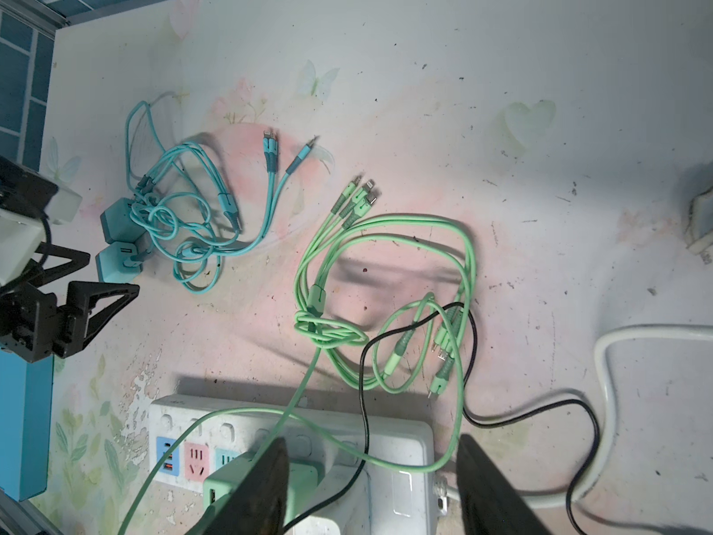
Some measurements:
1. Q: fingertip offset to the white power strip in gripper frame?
25 mm to the right, then 144 mm down, then 65 mm forward.
